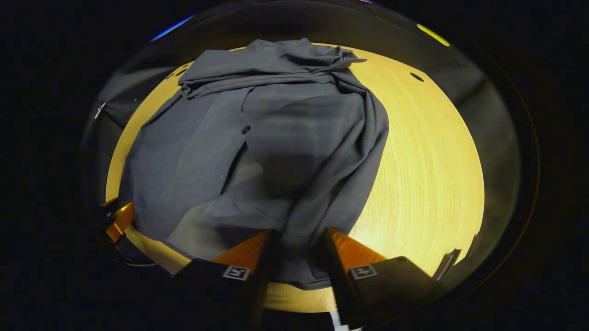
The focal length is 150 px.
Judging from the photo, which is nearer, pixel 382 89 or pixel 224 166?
pixel 224 166

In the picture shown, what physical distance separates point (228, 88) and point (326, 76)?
0.475 feet

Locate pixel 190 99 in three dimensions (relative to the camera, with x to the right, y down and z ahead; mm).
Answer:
(-194, -147, 192)

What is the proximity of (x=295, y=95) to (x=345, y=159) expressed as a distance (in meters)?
0.107

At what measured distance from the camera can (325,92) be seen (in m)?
0.159

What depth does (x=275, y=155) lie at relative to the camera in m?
0.131

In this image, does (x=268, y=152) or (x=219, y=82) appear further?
(x=219, y=82)

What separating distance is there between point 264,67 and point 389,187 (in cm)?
25.0

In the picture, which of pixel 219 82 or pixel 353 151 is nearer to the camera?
pixel 353 151

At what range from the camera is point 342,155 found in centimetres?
12.3

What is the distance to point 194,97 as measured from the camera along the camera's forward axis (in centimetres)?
19.0

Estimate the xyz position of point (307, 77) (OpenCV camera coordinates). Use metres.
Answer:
(0.016, -0.138, 0.160)

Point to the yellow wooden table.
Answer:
(428,156)

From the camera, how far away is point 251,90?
17.3cm

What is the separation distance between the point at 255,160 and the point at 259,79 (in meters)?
0.140

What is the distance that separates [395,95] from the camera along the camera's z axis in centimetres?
18.4

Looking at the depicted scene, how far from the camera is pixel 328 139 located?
0.128 metres

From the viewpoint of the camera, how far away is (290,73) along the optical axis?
16.4cm
